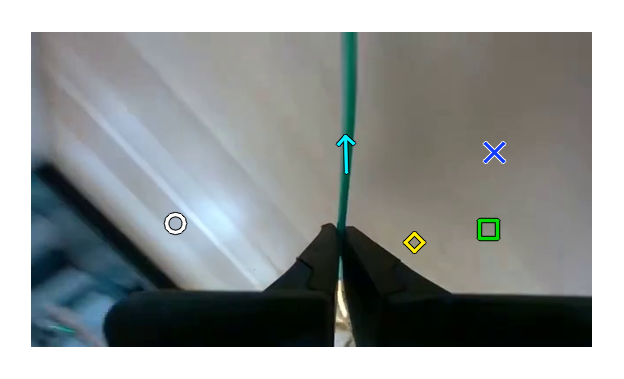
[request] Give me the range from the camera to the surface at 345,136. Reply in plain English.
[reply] The surface at 345,136 sits 0.116 m from the camera.
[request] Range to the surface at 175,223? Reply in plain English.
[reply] In camera coordinates, the surface at 175,223 has a depth of 0.240 m.
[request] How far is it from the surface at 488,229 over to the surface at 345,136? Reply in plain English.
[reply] The surface at 488,229 and the surface at 345,136 are 0.067 m apart.
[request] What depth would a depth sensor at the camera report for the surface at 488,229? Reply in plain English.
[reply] The distance between the lens and the surface at 488,229 is 0.110 m.
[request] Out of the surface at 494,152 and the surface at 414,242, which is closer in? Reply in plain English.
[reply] Between the surface at 494,152 and the surface at 414,242, the lens is nearest to the surface at 494,152.
